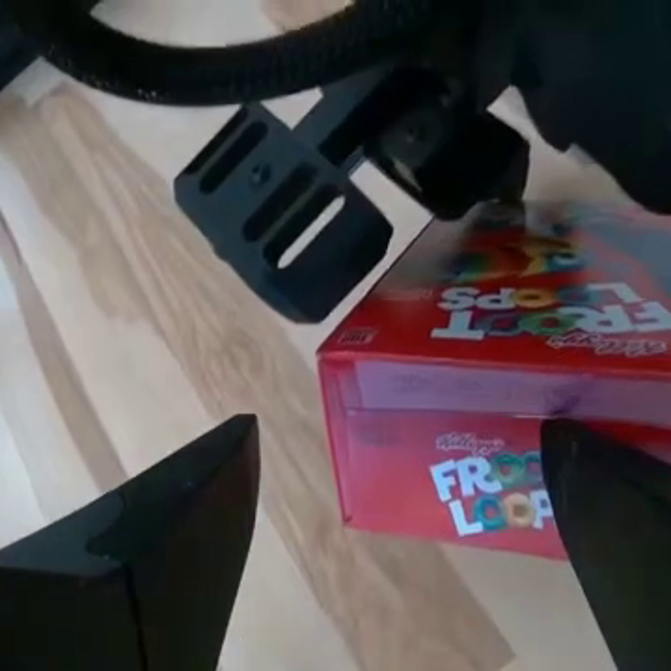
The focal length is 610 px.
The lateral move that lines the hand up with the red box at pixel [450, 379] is 0.7 centimetres right.
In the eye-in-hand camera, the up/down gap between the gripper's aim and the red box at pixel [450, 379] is 1.1 centimetres up.
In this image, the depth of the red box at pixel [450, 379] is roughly 10.8 centimetres.
